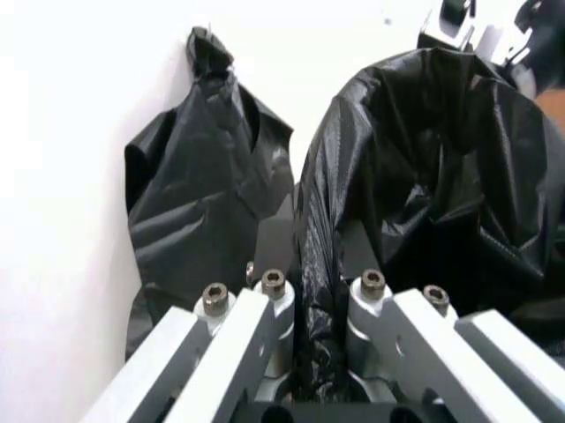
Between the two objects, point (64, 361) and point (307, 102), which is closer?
point (64, 361)

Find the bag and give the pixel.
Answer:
(319, 299)

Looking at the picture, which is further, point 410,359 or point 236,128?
point 236,128

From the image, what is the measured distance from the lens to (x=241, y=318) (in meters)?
0.08

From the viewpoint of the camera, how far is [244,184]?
41.6 cm

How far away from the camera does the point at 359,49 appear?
58.9 cm

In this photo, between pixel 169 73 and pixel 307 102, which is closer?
pixel 169 73

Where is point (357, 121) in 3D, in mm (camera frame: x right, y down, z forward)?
(32, -28, 119)

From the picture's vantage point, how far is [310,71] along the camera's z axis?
0.51 meters

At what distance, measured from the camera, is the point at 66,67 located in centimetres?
30.9

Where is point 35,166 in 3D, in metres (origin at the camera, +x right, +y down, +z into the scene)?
(-0.255, -0.034, 0.295)

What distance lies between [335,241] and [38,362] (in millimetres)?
354

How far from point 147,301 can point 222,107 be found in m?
0.21

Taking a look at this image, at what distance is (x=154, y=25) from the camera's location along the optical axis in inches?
14.13

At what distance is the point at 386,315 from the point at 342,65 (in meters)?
0.54

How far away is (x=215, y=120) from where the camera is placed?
39.5 centimetres

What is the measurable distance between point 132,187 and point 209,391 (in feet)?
1.10

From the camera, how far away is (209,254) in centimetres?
38.3
